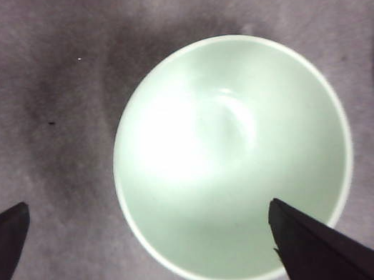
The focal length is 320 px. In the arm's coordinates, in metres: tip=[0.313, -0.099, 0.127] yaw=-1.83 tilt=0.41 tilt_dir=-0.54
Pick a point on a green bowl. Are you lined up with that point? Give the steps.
Green bowl: at (233, 156)
Spot straight below the gripper: (138, 187)
Offset right in the picture ≈ 0.071 m
Offset up in the picture ≈ 0.015 m
Picture right, in the arm's axes = (cos(yaw), sin(yaw)) = (cos(-1.83), sin(-1.83)) = (-0.256, -0.967)
Picture up, in the arm's axes = (-sin(yaw), cos(yaw)) = (0.967, -0.256)
Move = offset right × picture right + offset up × picture up = 0.071 × (-0.256, -0.967) + 0.015 × (0.967, -0.256) = (-0.004, -0.072) m
Target = tip + move = (0.313, -0.099) + (-0.004, -0.072) = (0.309, -0.171) m
Length of the move = √((-0.004)² + (-0.072)²) = 0.072 m
Lined up (within 0.02 m)? 0.072 ≥ 0.02, so no
